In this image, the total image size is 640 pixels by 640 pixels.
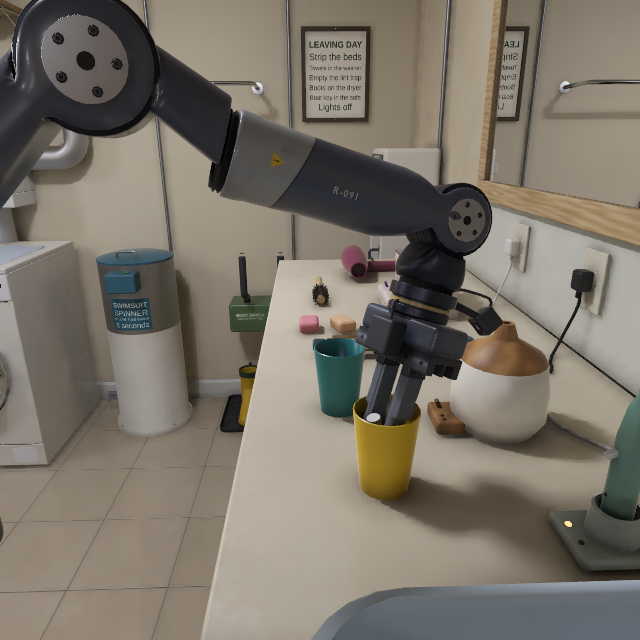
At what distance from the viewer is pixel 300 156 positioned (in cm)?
41.9

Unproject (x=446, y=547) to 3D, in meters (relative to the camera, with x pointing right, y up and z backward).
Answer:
(0.119, -0.215, -0.472)

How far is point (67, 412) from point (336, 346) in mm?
1959

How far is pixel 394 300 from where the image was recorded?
496 mm

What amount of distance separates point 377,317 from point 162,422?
2032 millimetres

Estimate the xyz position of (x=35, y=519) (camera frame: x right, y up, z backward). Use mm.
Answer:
(-1022, -717, -1797)

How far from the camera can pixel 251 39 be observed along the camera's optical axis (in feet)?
6.989

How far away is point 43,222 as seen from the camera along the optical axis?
2352 millimetres

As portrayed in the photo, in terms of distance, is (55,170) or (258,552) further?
(55,170)

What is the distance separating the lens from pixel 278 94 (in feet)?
7.230

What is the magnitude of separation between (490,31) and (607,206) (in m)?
0.809

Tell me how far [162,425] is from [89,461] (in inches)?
13.10

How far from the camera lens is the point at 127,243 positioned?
2396 mm

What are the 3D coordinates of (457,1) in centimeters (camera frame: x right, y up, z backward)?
(44.4, 102.9, -161.5)

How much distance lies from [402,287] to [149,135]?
2.100 metres

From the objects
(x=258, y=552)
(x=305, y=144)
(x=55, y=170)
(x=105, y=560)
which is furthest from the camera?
(x=55, y=170)

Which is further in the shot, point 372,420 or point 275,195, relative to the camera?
point 372,420

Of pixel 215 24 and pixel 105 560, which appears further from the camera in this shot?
pixel 215 24

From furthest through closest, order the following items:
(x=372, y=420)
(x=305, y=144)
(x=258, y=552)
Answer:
1. (x=372, y=420)
2. (x=258, y=552)
3. (x=305, y=144)

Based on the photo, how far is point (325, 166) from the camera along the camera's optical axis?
426mm

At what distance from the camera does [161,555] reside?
5.360 feet

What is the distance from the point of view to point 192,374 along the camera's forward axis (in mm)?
2631

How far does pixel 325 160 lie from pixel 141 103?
5.91 inches
